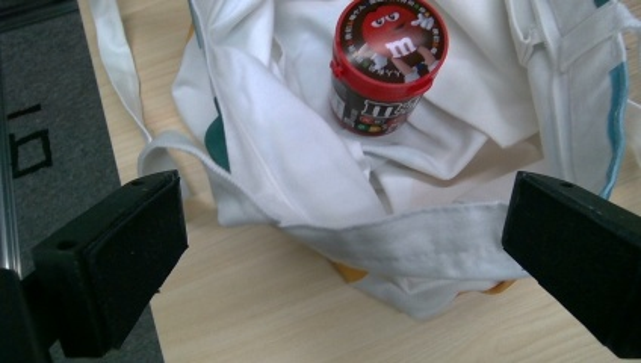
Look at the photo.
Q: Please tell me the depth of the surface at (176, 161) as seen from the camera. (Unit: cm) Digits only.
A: 25.3
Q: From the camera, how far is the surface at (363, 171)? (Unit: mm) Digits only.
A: 203
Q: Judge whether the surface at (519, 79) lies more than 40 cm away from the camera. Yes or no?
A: No.
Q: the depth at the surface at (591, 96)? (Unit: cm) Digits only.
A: 15.5
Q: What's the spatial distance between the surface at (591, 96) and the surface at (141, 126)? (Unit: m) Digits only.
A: 0.283
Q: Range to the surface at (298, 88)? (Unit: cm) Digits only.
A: 25.7
